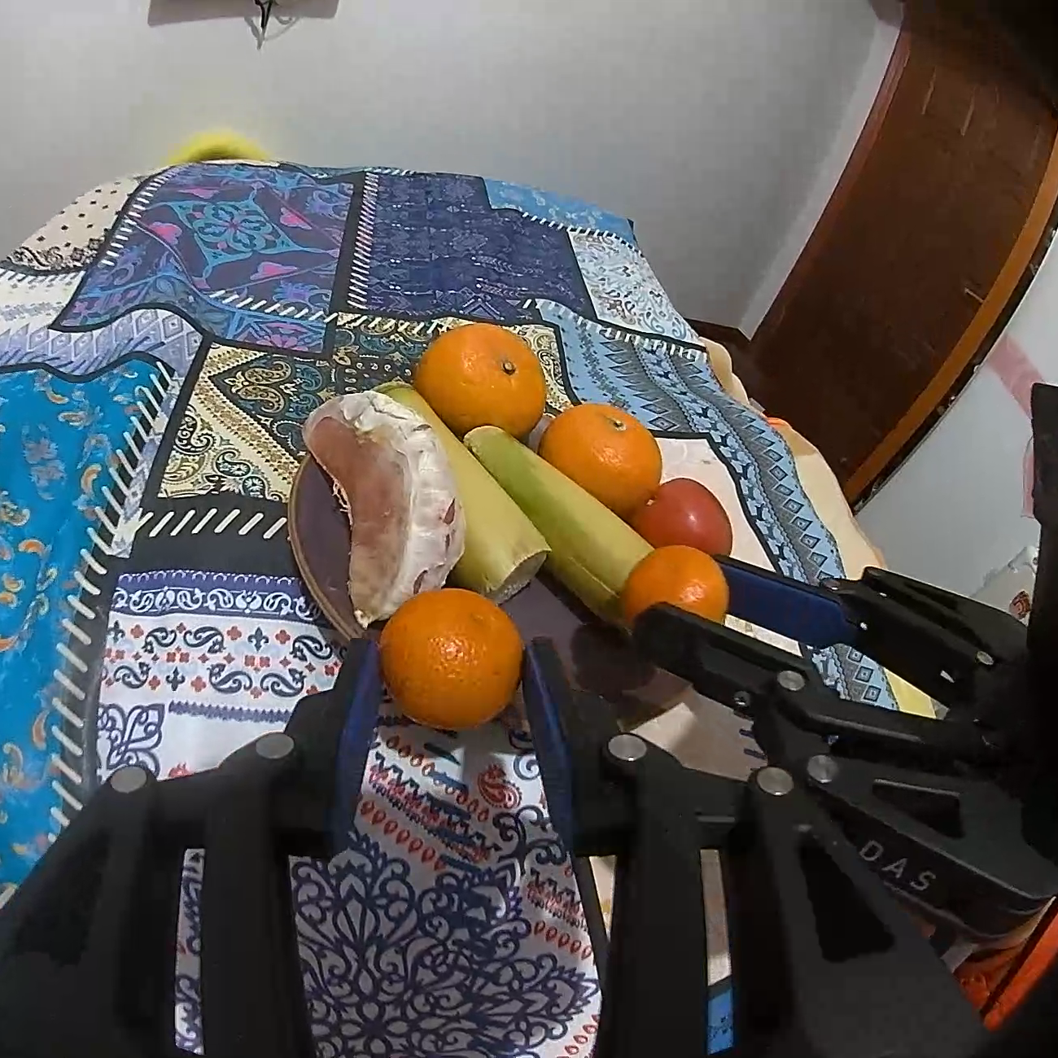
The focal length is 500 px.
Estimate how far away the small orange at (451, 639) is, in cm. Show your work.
True size ≈ 3.4 cm
Edge pixels: (442, 728), (457, 588)
Apparent size = √((457 − 442)² + (728 − 588)²) = 141 px
Distance from the camera = focal length × true size / apparent size = 500 × 3.4 / 141 = 12.1 cm
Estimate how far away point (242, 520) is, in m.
0.191
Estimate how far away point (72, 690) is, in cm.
13.1
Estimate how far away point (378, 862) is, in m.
0.131
